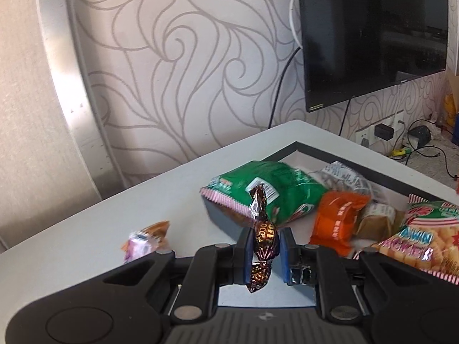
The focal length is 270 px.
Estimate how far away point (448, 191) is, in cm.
32.7
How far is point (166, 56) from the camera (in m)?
0.470
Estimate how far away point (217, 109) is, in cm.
58.7
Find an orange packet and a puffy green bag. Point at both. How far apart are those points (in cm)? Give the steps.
Orange packet: pixel (339, 207), depth: about 25.5 cm
Puffy green bag: pixel (292, 193), depth: about 27.7 cm
Offset in the image plane: about 4.7 cm
Depth offset = 27.7 - 25.5 = 2.2 cm
Total distance = sqrt(offset in the image plane^2 + depth offset^2) = sqrt(4.7^2 + 2.2^2) = 5.2 cm
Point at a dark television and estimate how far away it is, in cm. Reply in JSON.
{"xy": [373, 9], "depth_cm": 59.9}
